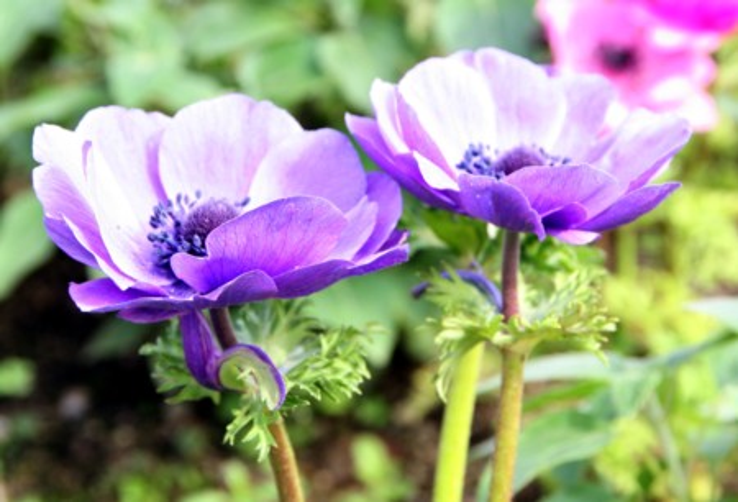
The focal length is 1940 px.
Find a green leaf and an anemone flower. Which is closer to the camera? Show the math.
Green leaf: at (555, 442), depth ≈ 43.6 cm
Anemone flower: at (210, 210), depth ≈ 32.7 cm
Depths: 32.7 < 43.6
Answer: anemone flower
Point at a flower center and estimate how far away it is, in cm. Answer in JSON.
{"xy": [505, 159], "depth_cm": 33.9}
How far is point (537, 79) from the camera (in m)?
0.346
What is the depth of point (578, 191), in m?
0.309
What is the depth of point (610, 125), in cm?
35.1
